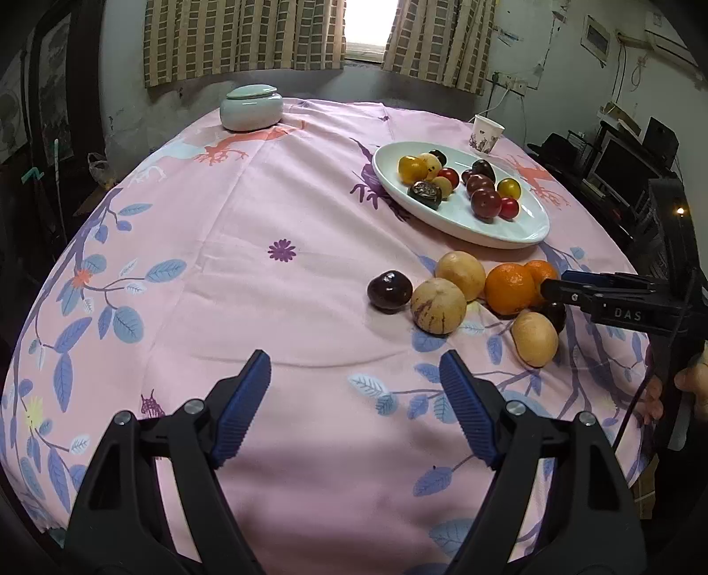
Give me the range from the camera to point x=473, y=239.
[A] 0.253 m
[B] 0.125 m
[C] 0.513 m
A
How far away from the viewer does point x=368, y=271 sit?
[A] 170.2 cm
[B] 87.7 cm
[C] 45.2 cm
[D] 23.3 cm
D
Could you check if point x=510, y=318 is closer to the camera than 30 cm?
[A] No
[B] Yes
B
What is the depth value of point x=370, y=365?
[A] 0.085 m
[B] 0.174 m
B
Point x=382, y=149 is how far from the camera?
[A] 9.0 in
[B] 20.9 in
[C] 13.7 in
C
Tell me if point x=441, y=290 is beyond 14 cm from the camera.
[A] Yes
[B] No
A
